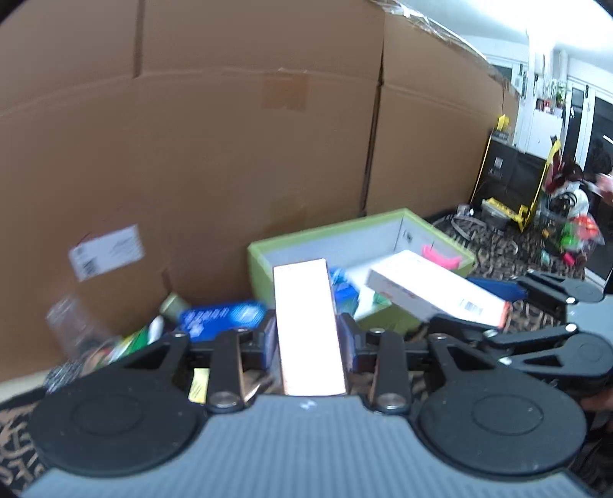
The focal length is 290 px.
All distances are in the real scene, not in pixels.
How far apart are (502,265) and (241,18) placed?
63.2 centimetres

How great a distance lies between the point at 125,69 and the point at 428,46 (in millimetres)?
489

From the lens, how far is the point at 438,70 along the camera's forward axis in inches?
17.32

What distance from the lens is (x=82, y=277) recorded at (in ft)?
0.782

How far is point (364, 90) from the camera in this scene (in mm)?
365

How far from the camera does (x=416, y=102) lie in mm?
442

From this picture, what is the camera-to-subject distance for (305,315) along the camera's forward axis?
0.453ft

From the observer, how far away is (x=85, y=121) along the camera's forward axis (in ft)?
0.591

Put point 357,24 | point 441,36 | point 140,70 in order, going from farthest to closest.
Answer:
point 441,36, point 357,24, point 140,70

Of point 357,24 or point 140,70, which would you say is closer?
point 140,70

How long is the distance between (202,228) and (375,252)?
0.295 m

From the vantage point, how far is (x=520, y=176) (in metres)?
0.631

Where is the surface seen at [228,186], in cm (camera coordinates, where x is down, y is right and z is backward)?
(-7.0, -8.9, -31.3)

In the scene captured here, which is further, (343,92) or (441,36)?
(441,36)

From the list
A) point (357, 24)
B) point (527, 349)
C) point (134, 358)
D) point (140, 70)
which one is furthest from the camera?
point (357, 24)

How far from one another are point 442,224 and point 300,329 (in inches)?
25.17

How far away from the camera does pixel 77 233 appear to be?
219 mm

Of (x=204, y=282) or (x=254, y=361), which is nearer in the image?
(x=254, y=361)

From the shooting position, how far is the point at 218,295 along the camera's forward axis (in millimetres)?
375

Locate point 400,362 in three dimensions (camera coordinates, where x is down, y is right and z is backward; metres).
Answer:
(0.034, 0.027, -0.077)

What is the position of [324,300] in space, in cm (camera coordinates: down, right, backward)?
(2.6, 0.9, -14.2)

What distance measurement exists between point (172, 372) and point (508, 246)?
75.4 cm

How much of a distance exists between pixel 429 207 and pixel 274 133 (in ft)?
1.509
